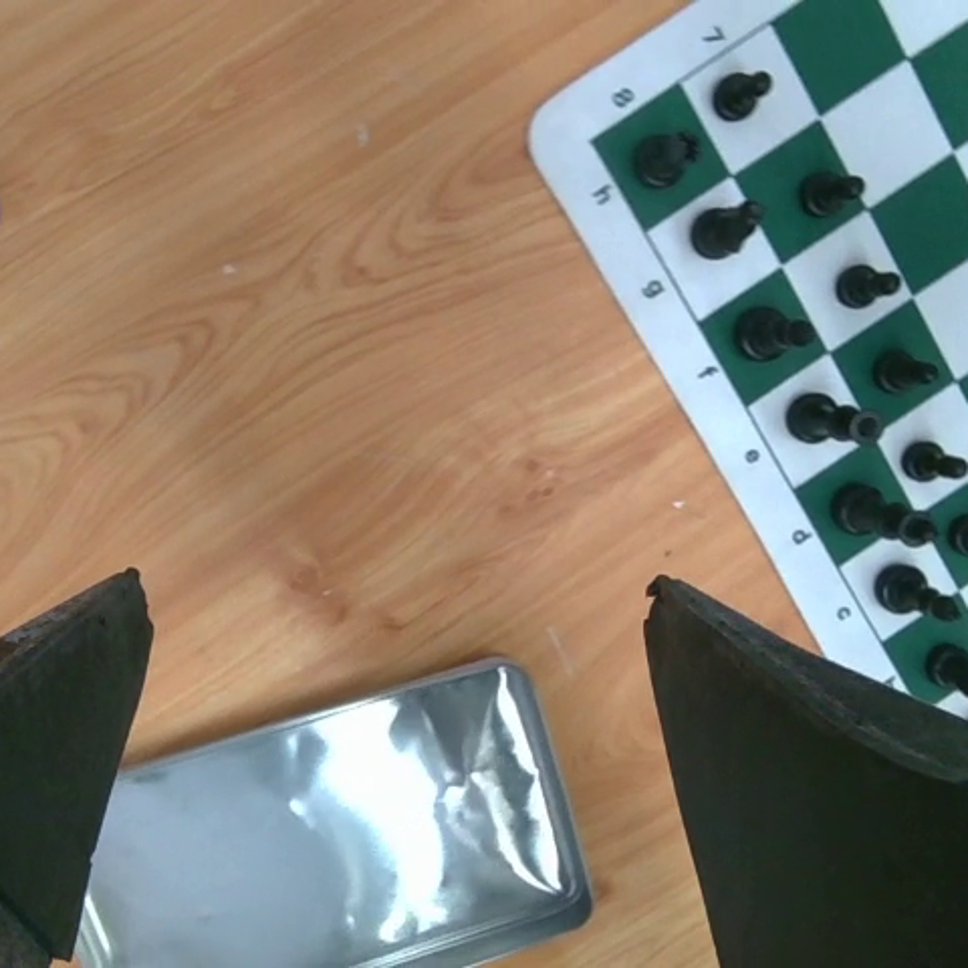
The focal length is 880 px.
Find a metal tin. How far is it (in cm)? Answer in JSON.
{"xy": [349, 837], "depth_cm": 33.7}
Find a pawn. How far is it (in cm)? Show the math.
Position in the image: (862, 287)
Edge pixels: (835, 286), (900, 286)
Apparent size = 900 − 835 = 65 px
Actual size ≈ 2.2 cm
Distance = focal length × actual size ÷ apparent size = 880 × 2.2 ÷ 65 = 29.8 cm
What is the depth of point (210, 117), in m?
0.291
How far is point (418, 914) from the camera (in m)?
0.345
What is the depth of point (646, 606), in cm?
33.3
